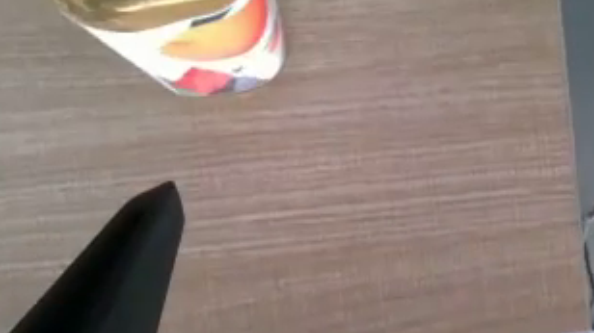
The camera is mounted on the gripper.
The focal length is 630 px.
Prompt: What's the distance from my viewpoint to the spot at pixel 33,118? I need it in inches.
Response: 12.9 in.

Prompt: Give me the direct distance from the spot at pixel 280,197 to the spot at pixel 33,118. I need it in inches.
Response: 4.9 in.

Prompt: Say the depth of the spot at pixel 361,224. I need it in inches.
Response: 12.5 in.

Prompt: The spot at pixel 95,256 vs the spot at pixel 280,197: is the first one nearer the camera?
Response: Yes.

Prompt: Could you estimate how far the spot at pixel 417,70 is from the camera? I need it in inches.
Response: 12.7 in.

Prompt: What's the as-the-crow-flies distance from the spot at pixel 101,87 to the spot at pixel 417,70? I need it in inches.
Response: 6.2 in.

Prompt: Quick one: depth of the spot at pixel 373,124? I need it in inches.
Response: 12.6 in.

